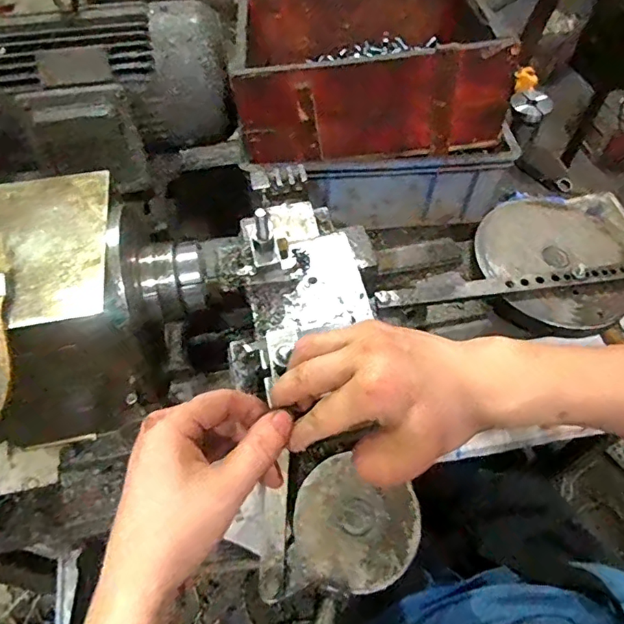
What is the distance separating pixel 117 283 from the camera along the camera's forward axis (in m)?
0.404

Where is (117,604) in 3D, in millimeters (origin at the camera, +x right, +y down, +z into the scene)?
(-92, 138, 256)

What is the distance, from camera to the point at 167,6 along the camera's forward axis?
634mm

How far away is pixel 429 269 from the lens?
626 millimetres

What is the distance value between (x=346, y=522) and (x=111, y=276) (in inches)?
10.64

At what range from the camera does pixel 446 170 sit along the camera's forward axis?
70.9 cm

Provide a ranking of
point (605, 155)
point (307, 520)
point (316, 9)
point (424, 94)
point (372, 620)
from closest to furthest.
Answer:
1. point (307, 520)
2. point (372, 620)
3. point (424, 94)
4. point (316, 9)
5. point (605, 155)

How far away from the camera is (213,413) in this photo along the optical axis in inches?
11.58

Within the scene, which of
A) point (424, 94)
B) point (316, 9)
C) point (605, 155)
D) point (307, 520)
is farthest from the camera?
point (605, 155)

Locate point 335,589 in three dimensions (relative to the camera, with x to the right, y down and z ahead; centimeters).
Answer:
(1.9, 20.6, 39.6)

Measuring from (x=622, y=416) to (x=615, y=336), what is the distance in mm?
389

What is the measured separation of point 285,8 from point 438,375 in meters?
0.654

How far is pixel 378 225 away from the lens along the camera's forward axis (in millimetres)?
796

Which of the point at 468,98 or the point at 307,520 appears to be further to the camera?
the point at 468,98

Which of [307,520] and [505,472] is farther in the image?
[505,472]

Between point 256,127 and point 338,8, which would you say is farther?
point 338,8

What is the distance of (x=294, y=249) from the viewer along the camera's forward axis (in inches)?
20.91

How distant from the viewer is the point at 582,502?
1297 mm

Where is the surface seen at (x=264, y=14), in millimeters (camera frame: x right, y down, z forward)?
(-70, -440, 705)

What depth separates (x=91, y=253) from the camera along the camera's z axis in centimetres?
40.2

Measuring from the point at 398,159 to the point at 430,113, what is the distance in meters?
0.083

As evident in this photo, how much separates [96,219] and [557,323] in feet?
1.568

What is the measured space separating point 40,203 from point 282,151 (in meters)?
0.333
